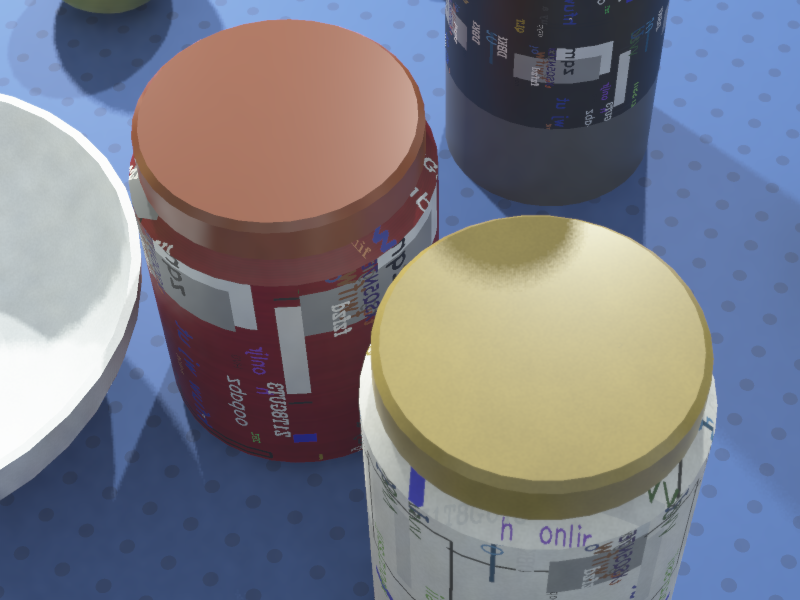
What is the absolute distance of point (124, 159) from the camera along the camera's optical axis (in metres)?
0.572

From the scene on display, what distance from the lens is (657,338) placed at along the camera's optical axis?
1.108 ft

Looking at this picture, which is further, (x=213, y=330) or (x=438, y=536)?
(x=213, y=330)

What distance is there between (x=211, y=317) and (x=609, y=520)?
0.147 metres

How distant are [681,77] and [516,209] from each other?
0.307 ft

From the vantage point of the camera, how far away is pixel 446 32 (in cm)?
53.1

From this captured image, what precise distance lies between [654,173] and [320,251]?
19.4 centimetres

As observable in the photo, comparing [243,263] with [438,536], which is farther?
[243,263]

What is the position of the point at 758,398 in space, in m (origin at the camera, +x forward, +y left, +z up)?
(0.501, -0.117, -0.032)

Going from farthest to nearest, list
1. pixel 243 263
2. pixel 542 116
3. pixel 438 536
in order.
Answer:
pixel 542 116 > pixel 243 263 > pixel 438 536

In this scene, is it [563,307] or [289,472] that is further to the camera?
[289,472]

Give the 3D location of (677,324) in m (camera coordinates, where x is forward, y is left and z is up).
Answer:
(0.340, -0.061, -0.005)

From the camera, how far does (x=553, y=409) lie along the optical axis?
327mm

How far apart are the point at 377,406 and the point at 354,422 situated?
0.432ft

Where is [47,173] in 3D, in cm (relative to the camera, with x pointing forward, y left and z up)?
(52.2, 12.0, 4.3)

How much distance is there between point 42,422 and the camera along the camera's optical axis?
0.488m

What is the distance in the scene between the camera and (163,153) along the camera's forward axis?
0.415m

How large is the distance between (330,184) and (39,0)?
0.890ft

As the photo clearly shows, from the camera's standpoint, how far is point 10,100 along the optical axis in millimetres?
513

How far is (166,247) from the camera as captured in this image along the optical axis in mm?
420

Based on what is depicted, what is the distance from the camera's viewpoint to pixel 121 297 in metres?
0.491

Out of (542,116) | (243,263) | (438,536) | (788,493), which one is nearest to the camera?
(438,536)

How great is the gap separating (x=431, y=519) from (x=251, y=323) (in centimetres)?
11.1
